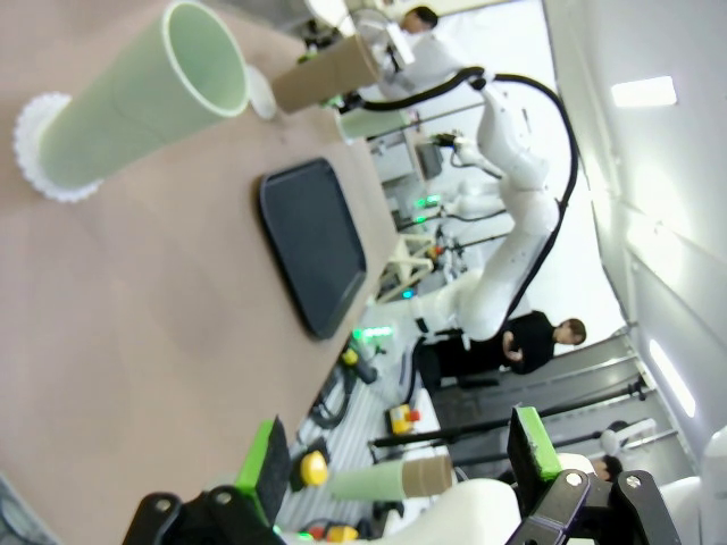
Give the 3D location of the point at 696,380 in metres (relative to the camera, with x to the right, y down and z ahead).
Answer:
(2.732, 0.840, 2.533)

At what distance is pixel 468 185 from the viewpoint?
2796 mm

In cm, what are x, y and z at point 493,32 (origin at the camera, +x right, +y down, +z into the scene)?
(112.2, -213.9, 303.0)

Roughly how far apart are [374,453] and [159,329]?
0.873 m

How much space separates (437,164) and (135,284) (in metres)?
2.339

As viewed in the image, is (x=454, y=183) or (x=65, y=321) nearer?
(x=65, y=321)

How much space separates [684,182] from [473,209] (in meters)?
1.588

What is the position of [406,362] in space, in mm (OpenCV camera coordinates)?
(134, 269, 1302)

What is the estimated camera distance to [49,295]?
236 mm

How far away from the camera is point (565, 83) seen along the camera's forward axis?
3.338 metres

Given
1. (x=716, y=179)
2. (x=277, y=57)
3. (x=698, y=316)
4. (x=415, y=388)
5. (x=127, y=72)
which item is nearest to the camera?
(x=127, y=72)

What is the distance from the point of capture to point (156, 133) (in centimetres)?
22.8

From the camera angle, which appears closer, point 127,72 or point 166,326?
point 127,72

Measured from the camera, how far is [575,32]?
2.787 metres

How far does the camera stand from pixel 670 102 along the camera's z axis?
6.645 ft

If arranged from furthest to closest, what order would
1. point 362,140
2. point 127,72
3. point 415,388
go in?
point 415,388 → point 362,140 → point 127,72

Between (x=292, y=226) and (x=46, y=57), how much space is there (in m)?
0.432

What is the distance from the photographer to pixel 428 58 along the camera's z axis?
712mm

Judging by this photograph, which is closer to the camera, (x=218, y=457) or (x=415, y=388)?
(x=218, y=457)

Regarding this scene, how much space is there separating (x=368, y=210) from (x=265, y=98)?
458 millimetres

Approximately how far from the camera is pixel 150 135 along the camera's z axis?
0.229 meters

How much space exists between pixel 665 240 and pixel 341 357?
3.012 metres

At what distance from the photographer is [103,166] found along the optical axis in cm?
24.9
